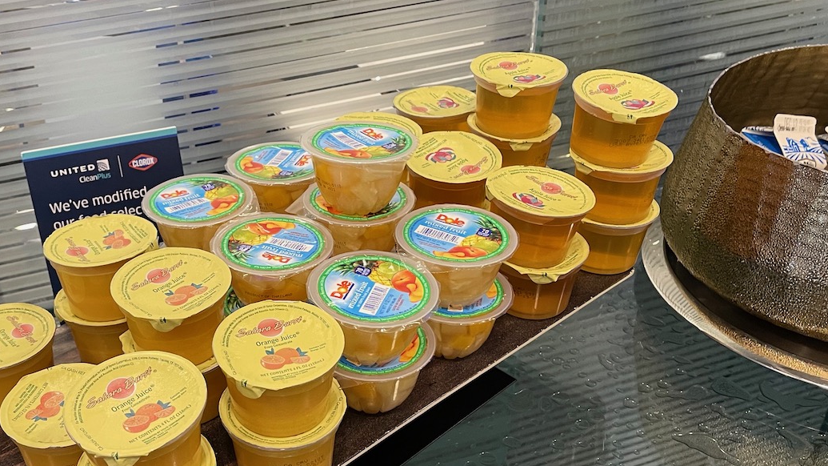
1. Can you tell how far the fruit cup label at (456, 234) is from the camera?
91.7 cm
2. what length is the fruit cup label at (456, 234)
8.7 cm
